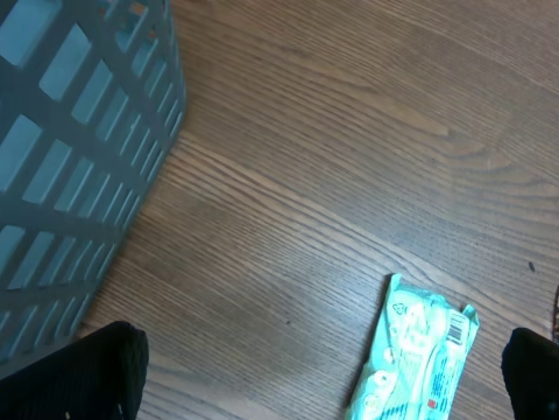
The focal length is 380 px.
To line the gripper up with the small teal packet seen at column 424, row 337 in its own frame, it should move 8 centimeters right and 14 centimeters down.
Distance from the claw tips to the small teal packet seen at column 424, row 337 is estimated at 22 centimeters.
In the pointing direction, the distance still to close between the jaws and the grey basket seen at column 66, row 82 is 7 centimeters.
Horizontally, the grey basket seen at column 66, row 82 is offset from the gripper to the left.
